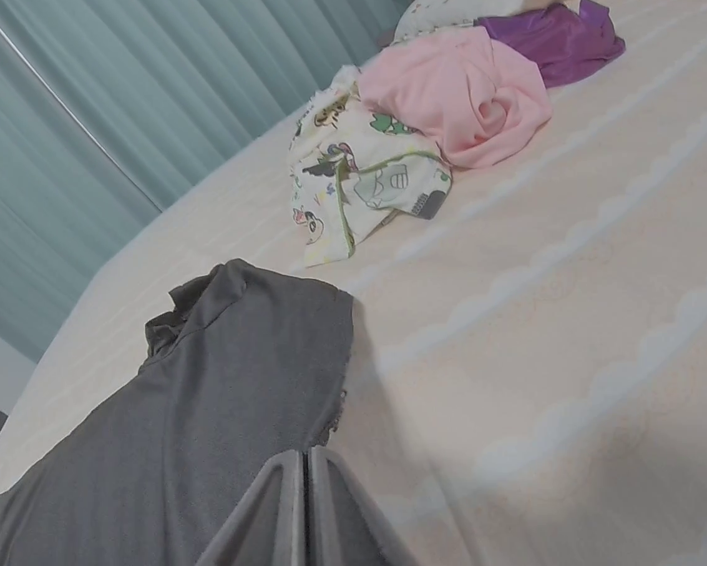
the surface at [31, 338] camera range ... 158.2 cm
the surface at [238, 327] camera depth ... 26.6 cm
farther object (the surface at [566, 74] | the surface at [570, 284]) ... the surface at [566, 74]
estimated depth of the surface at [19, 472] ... 29.7 cm
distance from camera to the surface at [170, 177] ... 138.7 cm
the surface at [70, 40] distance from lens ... 87.1 cm
